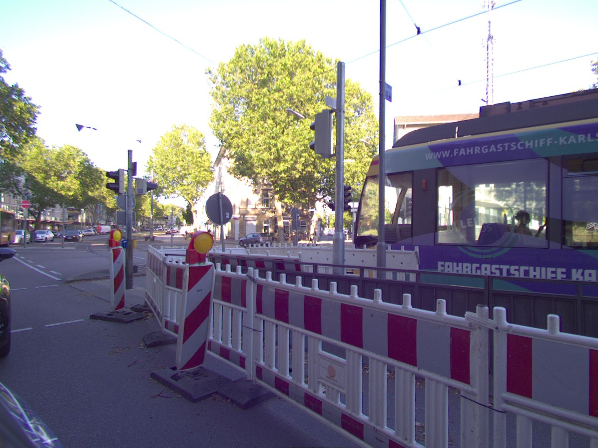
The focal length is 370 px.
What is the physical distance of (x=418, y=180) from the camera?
6.31m

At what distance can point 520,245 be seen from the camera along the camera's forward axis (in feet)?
17.2

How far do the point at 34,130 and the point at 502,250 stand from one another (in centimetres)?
4554

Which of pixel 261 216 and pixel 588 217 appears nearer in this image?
pixel 588 217

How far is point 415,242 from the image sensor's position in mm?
6272

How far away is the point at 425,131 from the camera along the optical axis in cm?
646

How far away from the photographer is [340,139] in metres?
4.77

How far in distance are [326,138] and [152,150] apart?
209 feet

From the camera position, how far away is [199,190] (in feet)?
206

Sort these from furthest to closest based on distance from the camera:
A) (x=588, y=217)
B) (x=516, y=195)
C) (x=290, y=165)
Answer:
(x=290, y=165) > (x=516, y=195) > (x=588, y=217)

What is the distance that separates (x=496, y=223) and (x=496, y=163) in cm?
88

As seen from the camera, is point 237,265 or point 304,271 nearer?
point 304,271

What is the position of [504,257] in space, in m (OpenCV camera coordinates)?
(3.04, 0.48, 5.38)

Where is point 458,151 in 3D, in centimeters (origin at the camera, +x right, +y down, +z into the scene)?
(255, -113, 584)

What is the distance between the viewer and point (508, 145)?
538 cm

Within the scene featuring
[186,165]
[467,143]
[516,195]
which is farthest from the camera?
[186,165]

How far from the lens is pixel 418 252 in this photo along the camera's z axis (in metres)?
5.68

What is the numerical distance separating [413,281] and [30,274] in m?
12.8

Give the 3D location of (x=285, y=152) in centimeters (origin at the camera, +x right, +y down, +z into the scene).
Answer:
(-124, -666, 3559)

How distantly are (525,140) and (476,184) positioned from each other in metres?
0.89

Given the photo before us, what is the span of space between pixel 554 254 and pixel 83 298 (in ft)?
28.9

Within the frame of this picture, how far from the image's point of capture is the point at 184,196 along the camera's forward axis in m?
59.7

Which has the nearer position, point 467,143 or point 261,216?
point 467,143
